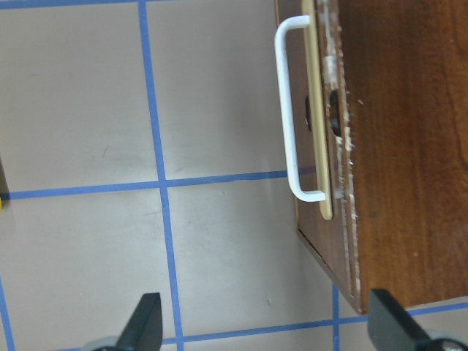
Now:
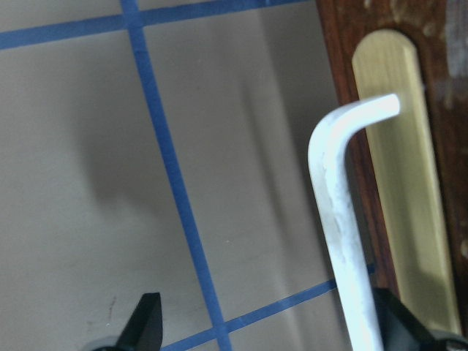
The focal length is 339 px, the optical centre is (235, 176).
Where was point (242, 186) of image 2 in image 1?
[189, 101]
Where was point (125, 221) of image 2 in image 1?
[120, 106]
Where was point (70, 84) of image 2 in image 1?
[105, 28]
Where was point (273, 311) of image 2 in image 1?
[197, 183]
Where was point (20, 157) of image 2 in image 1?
[75, 61]
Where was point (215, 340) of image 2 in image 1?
[159, 189]
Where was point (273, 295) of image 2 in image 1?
[198, 173]
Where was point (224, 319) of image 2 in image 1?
[166, 178]
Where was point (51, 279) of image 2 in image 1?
[79, 128]
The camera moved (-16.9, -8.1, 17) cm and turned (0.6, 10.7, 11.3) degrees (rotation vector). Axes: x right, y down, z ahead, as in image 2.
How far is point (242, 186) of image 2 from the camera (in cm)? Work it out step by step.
Same point in image 1: (189, 101)
Lens distortion: small
With the camera's turn undone = (189, 101) rotated by (-0.6, -10.7, -11.3) degrees = (108, 119)
Disparity in x = 108 - 242 = -134 px
Pixels from centre = 108 - 235 = -127 px
Depth = (focal length × move right - pixels from centre × move ahead) / disparity = (339 × (-16.9) - (-127) × 17) / (-134) = (-5729.1 - (-2159)) / (-134) = -3570.1 / (-134) = 26.6 cm
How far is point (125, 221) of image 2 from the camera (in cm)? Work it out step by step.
Same point in image 1: (120, 106)
Lens distortion: small
With the camera's turn undone = (120, 106) rotated by (-0.6, -10.7, -11.3) degrees = (32, 136)
Disparity in x = 32 - 125 = -93 px
Pixels from centre = 32 - 235 = -203 px
Depth = (focal length × move right - pixels from centre × move ahead) / disparity = (339 × (-16.9) - (-203) × 17) / (-93) = (-5729.1 - (-3451)) / (-93) = -2278.1 / (-93) = 24.5 cm
